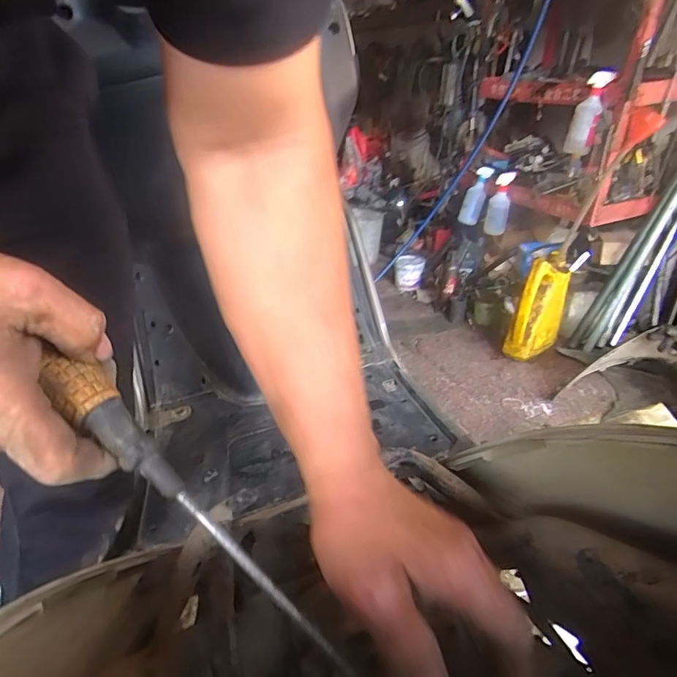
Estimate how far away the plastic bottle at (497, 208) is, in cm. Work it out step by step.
Edges: (506, 172), (492, 236)
Physical size ≈ 24.2 cm
Size in the image = √((506 − 492)² + (236 − 172)²) = 66 px
Focal length ≈ 490 px
Distance from the camera = focal length × physical size ÷ size in the image = 490 × 24.2 ÷ 66 = 179.7 cm
